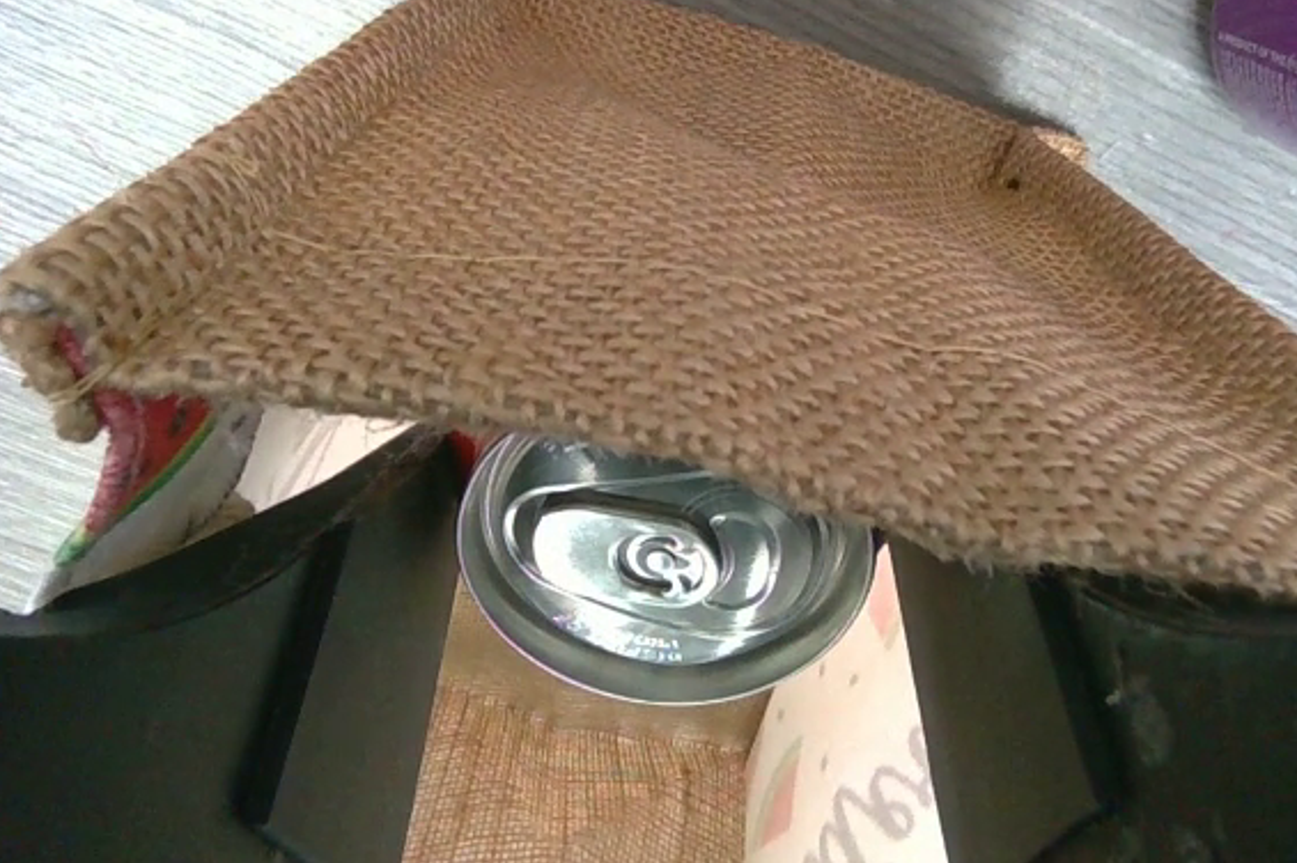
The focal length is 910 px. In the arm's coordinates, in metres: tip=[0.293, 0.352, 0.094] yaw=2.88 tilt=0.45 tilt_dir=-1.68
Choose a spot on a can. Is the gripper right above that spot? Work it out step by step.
Can: pixel (657, 581)
Going straight down, the gripper lands at: (674, 435)
Error right in the picture ≈ 0.001 m
Error up in the picture ≈ 0.002 m
Picture right, in the arm's axes = (cos(yaw), sin(yaw)) = (cos(2.88), sin(2.88)) = (-0.966, 0.259)
Picture up, in the arm's axes = (-sin(yaw), cos(yaw)) = (-0.259, -0.966)
Move = error right * picture right + error up * picture up = 0.001 * (-0.966, 0.259) + 0.002 * (-0.259, -0.966) = (-0.001, -0.002) m
Target = tip + move = (0.293, 0.352) + (-0.001, -0.002) = (0.292, 0.350) m
Length of the move = sqrt((-0.001)^2 + (-0.002)^2) = 0.002 m
Lined up (within 0.02 m)? 0.002 < 0.02, so yes
